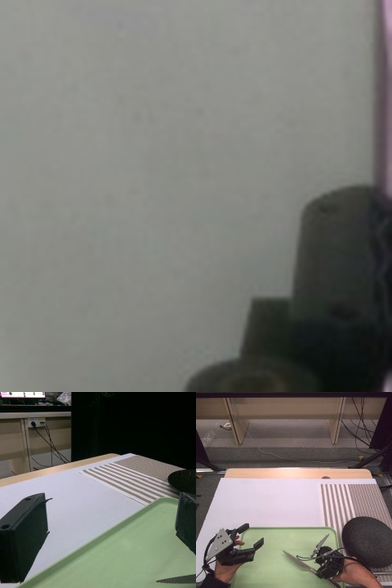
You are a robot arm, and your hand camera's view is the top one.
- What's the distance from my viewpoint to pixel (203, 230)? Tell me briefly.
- In camera coordinates, pixel (203, 230) has a depth of 0.124 metres.
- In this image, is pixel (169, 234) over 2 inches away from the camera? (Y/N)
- Y
